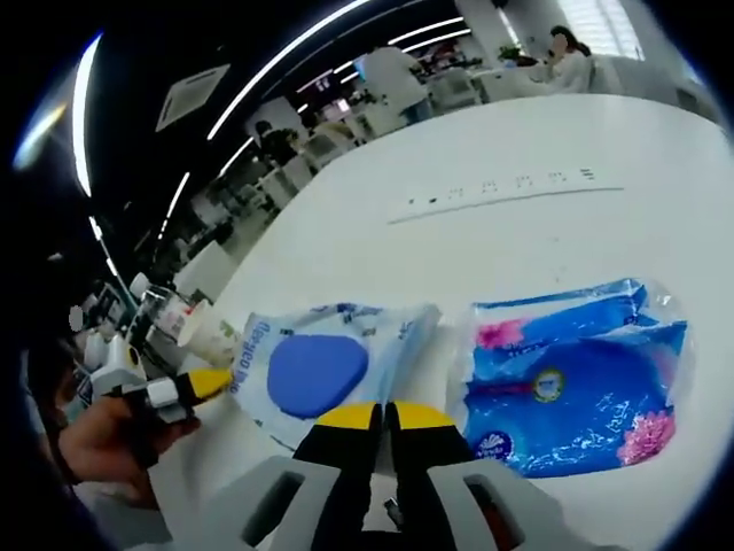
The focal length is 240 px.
sensor-to-tissue pack near x=574, y=385 distance	0.08 meters
camera depth of pixel x=236, y=179	3.93 meters
measured depth of pixel x=407, y=105	1.95 meters
greater camera distance (pixel x=460, y=243, pixel x=217, y=255)	Pixel x=217, y=255
distance camera to pixel x=178, y=215	3.55 meters
viewer distance to pixel x=239, y=223	4.10 meters
range to pixel x=346, y=137	2.51 meters
